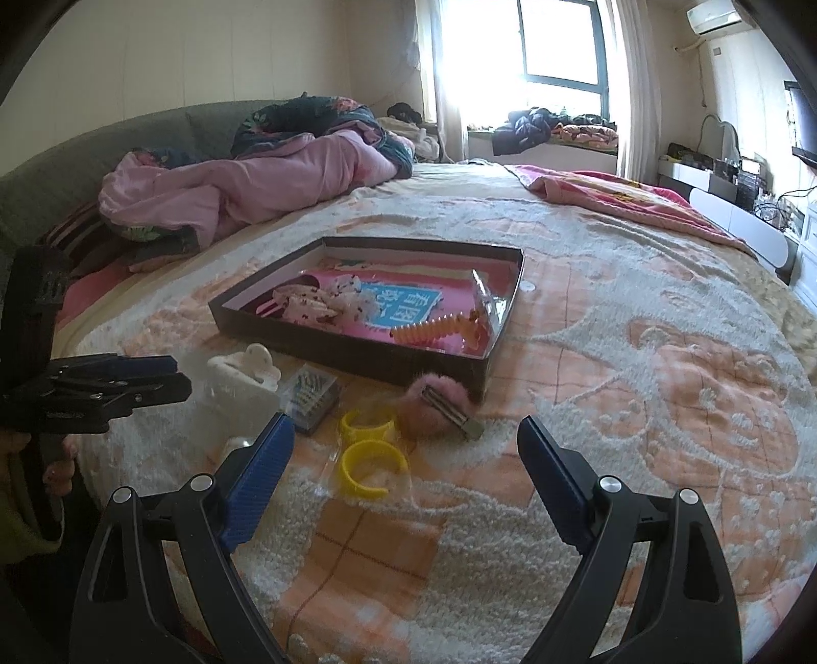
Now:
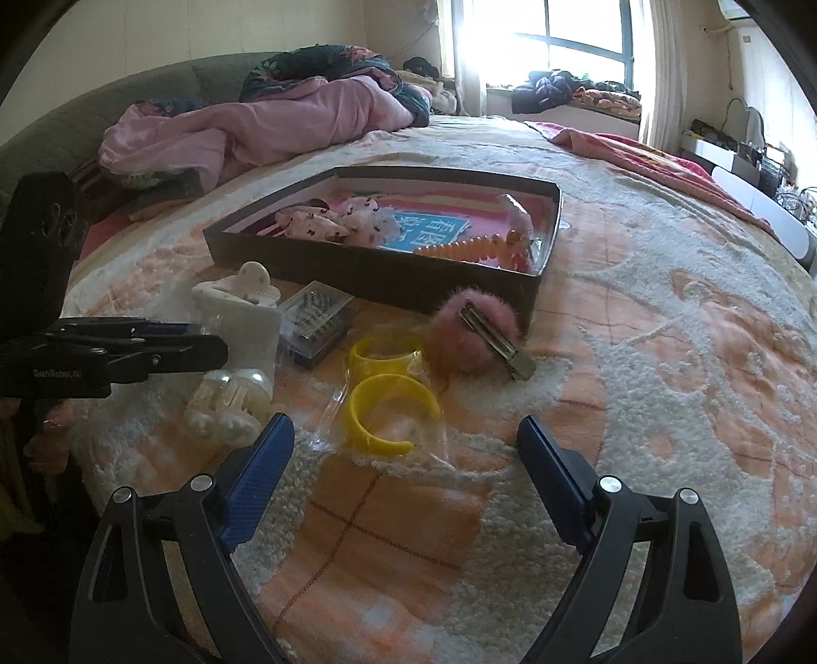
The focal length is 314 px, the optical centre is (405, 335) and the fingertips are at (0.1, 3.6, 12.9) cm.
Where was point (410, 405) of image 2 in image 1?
[385, 462]
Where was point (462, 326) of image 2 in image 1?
[423, 403]
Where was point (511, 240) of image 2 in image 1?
[473, 316]
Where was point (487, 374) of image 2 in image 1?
[445, 436]
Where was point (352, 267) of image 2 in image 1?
[340, 347]
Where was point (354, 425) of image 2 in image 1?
[345, 477]
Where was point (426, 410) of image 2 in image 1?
[397, 466]
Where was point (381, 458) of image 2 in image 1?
[365, 500]
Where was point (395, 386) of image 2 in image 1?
[374, 449]
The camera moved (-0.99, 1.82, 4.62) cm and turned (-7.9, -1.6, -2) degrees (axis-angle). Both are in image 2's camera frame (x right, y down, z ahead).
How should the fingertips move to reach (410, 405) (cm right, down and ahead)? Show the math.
In image 1: (385, 462)
Lens distortion: too large to triangulate
Estimated depth ~ 12.7 cm
Right of the camera = (x - centre x) * depth / focal length = (410 - 405) * 12.7 / 314 = 0.2 cm
Down from the camera = (y - centre y) * depth / focal length = (405 - 335) * 12.7 / 314 = 2.8 cm
Offset = (right, down, depth) - fingertips = (0.2, 2.8, 12.7) - (0.1, 3.6, 12.9) = (0.1, -0.8, -0.2) cm
Between the fingers? yes
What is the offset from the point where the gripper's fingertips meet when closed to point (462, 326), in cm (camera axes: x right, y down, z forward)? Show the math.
In image 1: (423, 403)
Lens distortion: small
Corrected for the turn = (423, 403) rotated by (7.9, 1.6, 2) degrees = (430, 360)
Disparity in y = 360 - 326 = 34 px
Pixels from centre = 360 - 335 = 25 px
Depth = (focal length * move down - pixels from centre * move ahead) / disparity = (314 * 1.82 - 25 * 4.62) / 34 = (571.48 - 115.5) / 34 = 455.98 / 34 = 13.4 cm
Right of the camera = (x - centre x) * depth / focal length = (462 - 405) * 13.4 / 314 = 2.4 cm
Down from the camera = (y - centre y) * depth / focal length = (326 - 335) * 13.4 / 314 = -0.4 cm
Offset = (right, down, depth) - fingertips = (2.4, -0.4, 13.4) - (0.1, 3.6, 12.9) = (2.3, -4.0, 0.5) cm
Between the fingers? no
